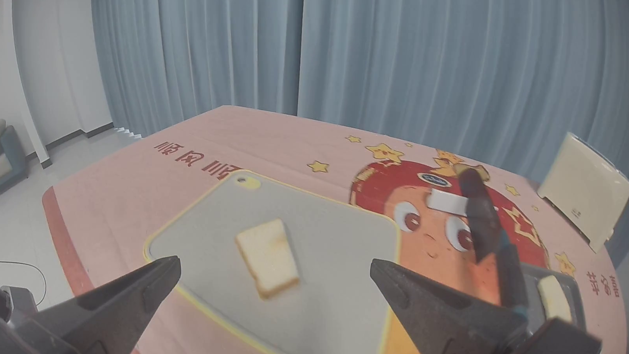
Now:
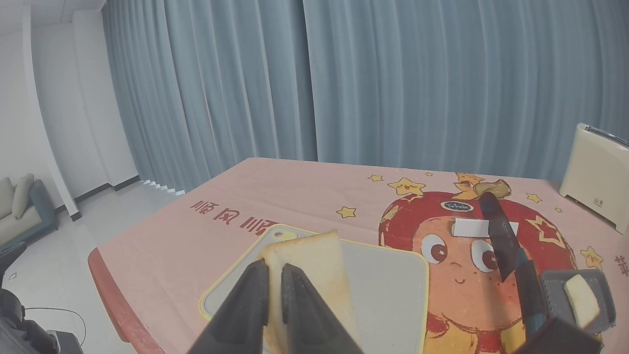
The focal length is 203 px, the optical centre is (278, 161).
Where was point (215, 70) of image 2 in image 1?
[201, 14]
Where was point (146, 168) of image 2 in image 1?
[121, 115]
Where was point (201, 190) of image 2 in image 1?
[167, 132]
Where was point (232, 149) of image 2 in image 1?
[210, 99]
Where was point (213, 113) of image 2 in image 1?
[194, 60]
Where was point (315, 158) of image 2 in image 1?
[294, 114]
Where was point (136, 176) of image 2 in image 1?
[109, 123]
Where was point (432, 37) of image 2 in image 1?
[435, 15]
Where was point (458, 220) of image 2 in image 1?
[435, 192]
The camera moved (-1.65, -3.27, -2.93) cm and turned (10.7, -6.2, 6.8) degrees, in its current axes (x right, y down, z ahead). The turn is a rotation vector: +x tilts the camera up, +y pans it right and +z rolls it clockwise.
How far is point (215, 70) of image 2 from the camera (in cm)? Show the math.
Same point in image 1: (201, 14)
Lens distortion: too large to triangulate
Depth: about 134.3 cm
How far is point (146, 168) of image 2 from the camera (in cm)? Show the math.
Same point in image 1: (121, 115)
Lens distortion: too large to triangulate
Depth: about 266.4 cm
